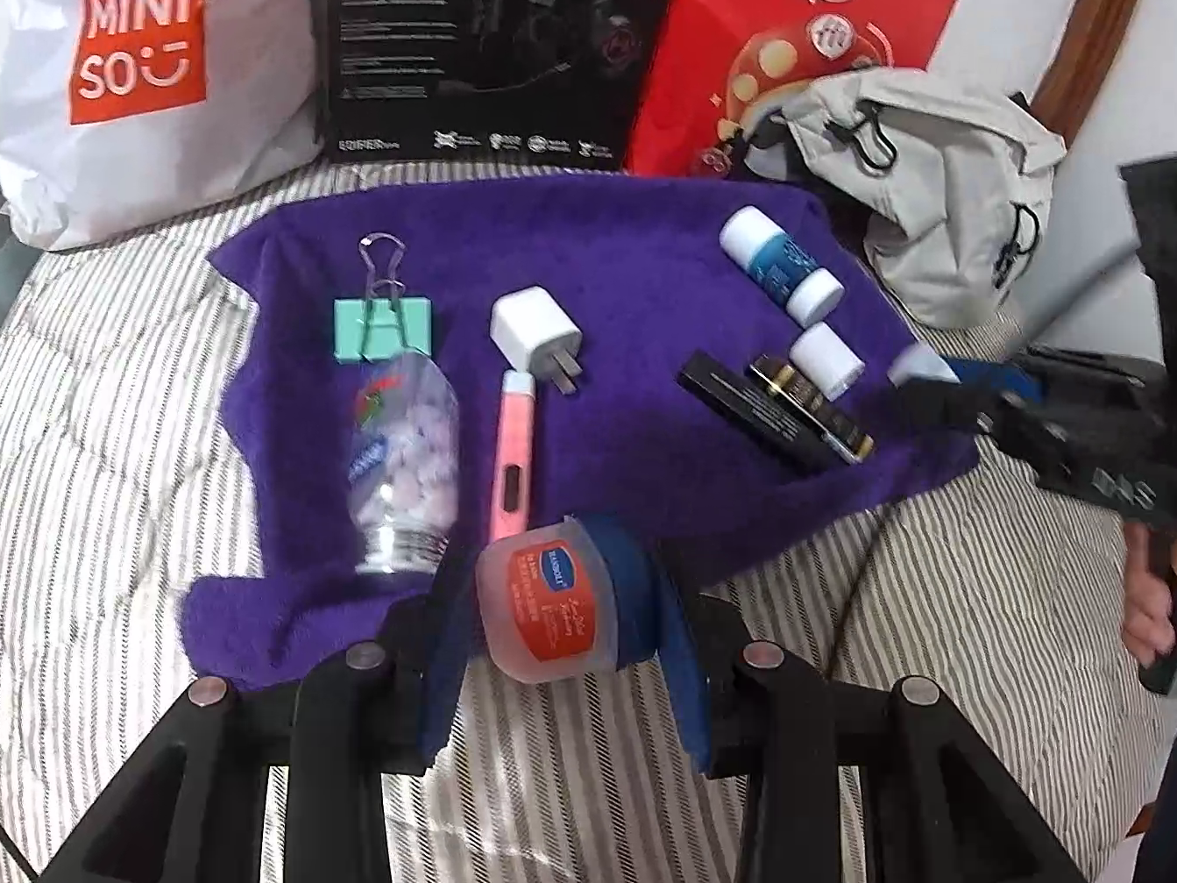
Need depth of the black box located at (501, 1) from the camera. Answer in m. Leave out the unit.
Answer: 0.247
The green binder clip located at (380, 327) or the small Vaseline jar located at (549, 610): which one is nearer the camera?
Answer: small Vaseline jar
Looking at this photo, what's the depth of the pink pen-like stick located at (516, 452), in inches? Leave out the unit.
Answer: 7.7
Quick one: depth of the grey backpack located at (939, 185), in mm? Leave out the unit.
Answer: 270
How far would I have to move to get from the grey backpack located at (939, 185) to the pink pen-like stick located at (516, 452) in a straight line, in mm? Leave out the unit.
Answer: 324
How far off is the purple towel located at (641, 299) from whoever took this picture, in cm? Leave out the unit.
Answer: 27.9
